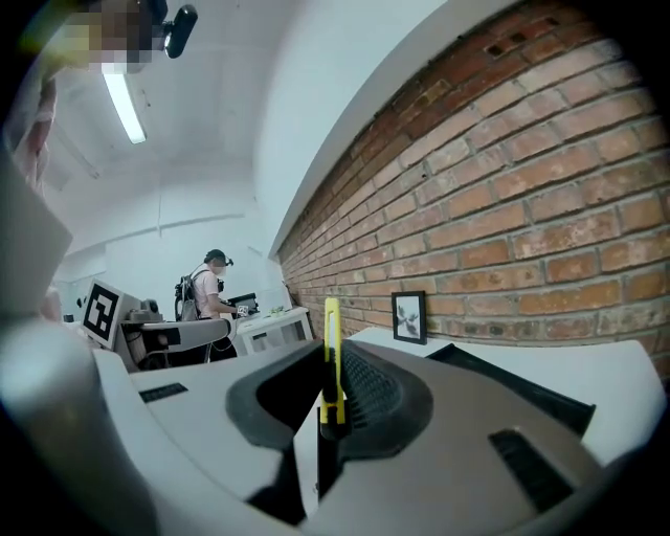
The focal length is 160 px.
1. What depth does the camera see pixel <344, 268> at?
28.9 in.
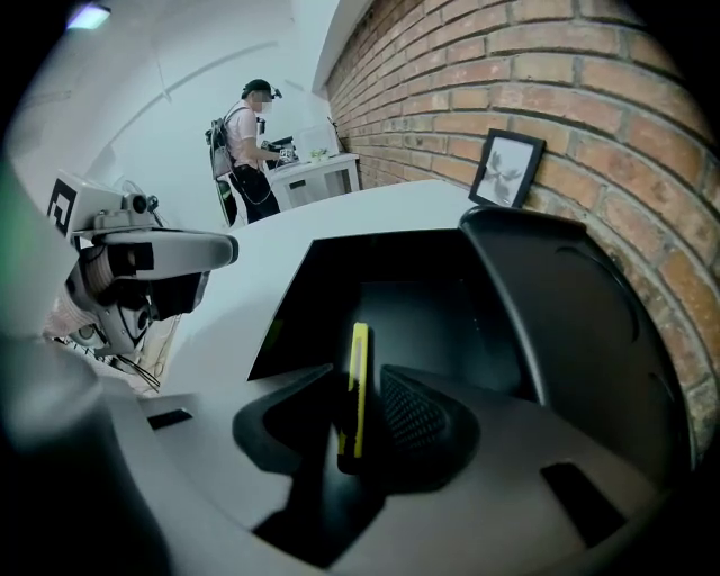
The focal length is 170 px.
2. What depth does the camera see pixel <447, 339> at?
4.7 in.
